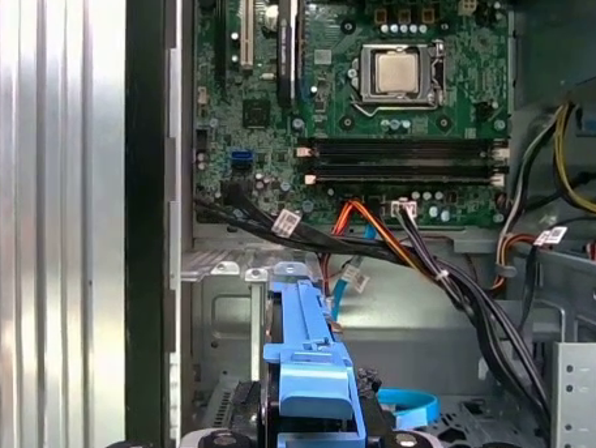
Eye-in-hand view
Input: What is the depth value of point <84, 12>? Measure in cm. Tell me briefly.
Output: From where the picture was taken, point <84, 12> is about 41.2 cm away.
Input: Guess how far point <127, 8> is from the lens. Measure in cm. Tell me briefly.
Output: In this image, the depth of point <127, 8> is roughly 24.3 cm.
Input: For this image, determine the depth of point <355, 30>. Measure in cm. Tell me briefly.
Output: Point <355, 30> lies at roughly 39.8 cm from the camera.
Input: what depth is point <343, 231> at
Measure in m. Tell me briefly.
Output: From the viewpoint of this photo, point <343, 231> is 0.374 m away.
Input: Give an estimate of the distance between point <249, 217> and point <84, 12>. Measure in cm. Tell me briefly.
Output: The distance separating point <249, 217> and point <84, 12> is roughly 23.2 cm.
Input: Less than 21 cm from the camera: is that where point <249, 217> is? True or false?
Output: false
